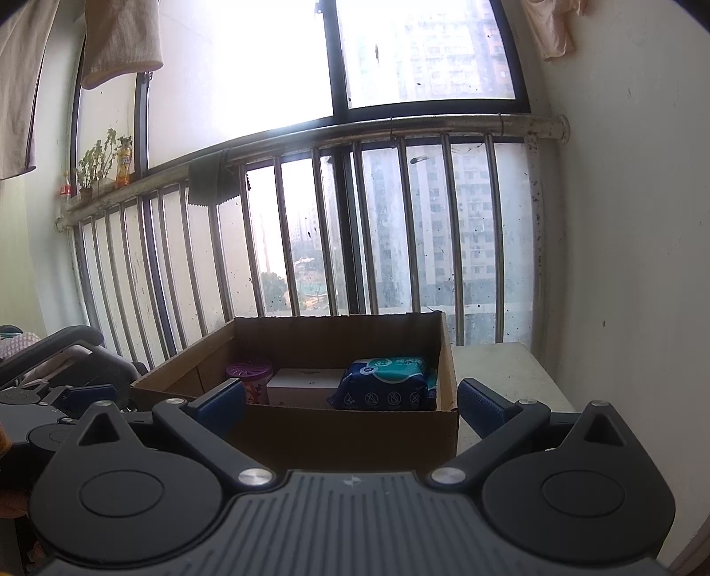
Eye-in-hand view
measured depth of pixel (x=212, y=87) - 85cm
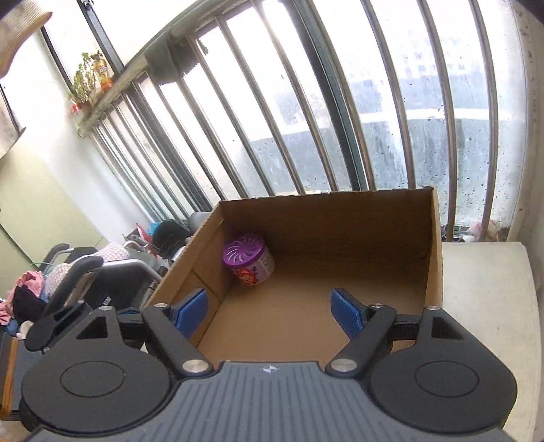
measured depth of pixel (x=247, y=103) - 62cm
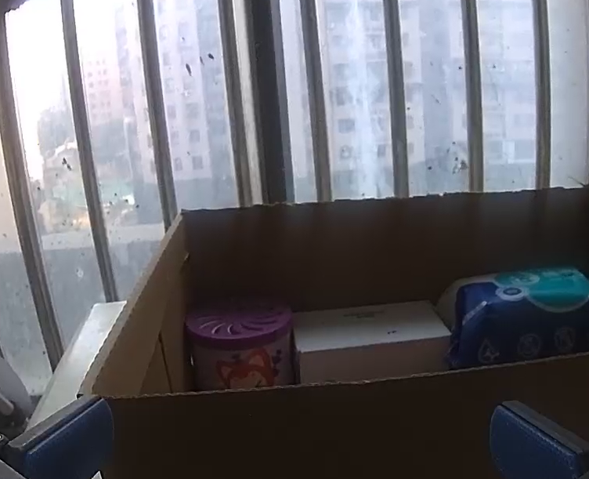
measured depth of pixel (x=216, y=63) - 77cm
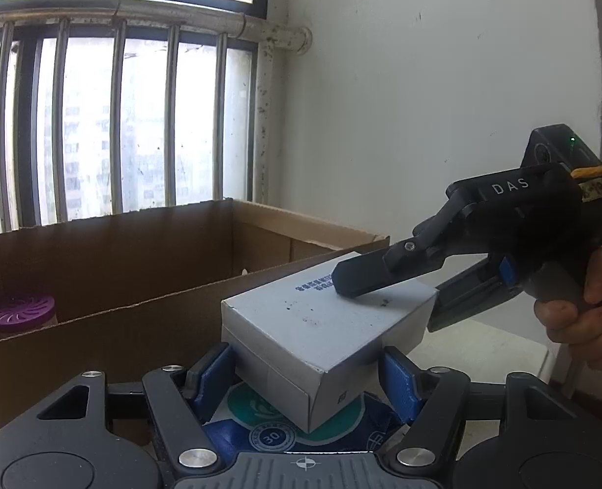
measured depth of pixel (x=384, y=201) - 71cm
